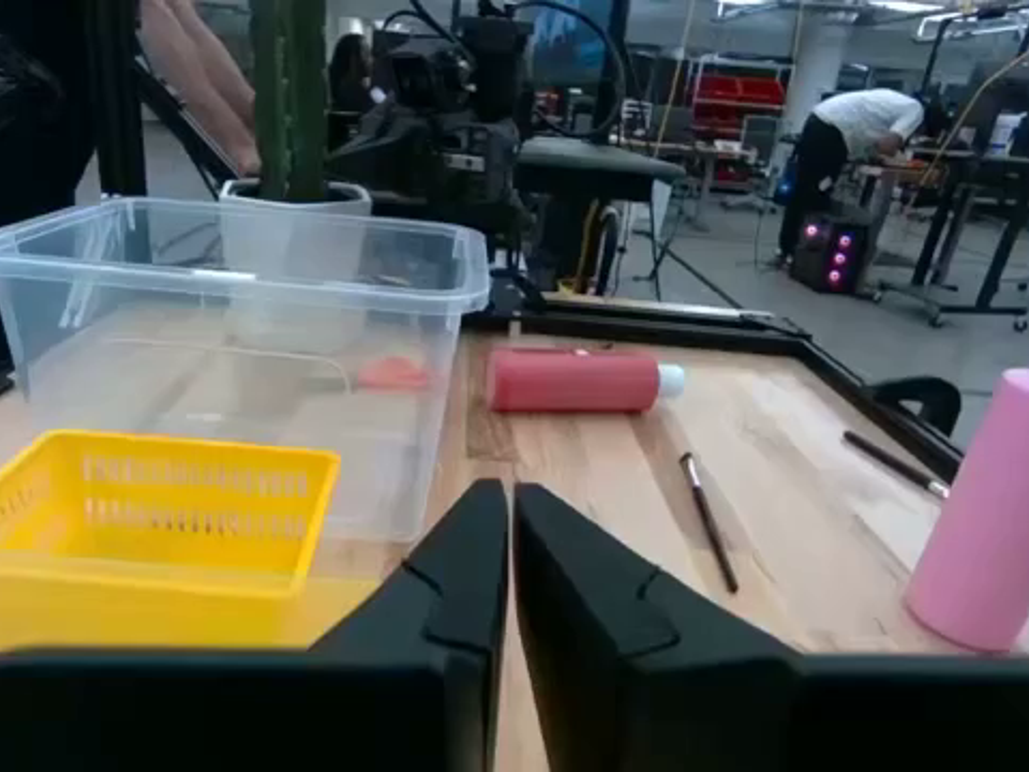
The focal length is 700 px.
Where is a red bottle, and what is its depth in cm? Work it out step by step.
Position in the image: (541, 378)
Edge pixels: (585, 352), (585, 410)
Span in the image = 410 − 352 = 58 px
Real span ≈ 4.6 cm
Distance from the camera = focal length × real span ÷ span in the image = 700 × 4.6 ÷ 58 = 55.5 cm
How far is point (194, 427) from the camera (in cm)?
36.4
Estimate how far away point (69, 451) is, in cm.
35.0
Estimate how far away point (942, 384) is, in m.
0.60
